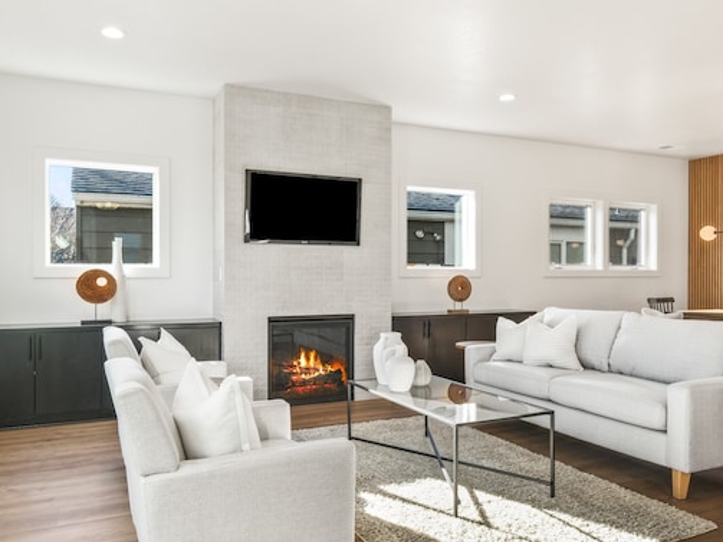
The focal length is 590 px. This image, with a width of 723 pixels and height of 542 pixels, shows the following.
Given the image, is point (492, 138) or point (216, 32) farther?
point (492, 138)

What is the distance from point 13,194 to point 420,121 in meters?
3.90

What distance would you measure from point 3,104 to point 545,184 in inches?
225

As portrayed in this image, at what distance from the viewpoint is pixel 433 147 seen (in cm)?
657

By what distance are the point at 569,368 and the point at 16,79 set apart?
4947 mm

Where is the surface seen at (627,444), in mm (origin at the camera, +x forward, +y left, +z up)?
(3339, -1520, -996)

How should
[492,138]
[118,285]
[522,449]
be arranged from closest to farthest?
[522,449]
[118,285]
[492,138]

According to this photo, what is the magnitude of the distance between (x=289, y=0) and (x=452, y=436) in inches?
120

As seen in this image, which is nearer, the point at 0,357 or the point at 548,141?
the point at 0,357

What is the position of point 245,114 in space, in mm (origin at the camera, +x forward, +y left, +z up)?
(5126, 1010, 1356)

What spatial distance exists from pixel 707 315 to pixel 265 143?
200 inches

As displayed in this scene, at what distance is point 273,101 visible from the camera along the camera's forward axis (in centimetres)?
523

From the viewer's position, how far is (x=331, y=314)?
546 cm

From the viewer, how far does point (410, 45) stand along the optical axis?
4231 millimetres

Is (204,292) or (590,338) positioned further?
(204,292)

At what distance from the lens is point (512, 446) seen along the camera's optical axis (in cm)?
386

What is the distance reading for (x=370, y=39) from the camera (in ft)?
13.5

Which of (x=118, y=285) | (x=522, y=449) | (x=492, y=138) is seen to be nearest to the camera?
(x=522, y=449)

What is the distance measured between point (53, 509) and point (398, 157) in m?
4.65

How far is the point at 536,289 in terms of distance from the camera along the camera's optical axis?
23.4 ft

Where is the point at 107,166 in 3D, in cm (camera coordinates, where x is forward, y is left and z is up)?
(518, 224, 92)

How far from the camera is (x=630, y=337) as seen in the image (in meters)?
4.14

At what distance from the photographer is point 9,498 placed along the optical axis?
3.06m
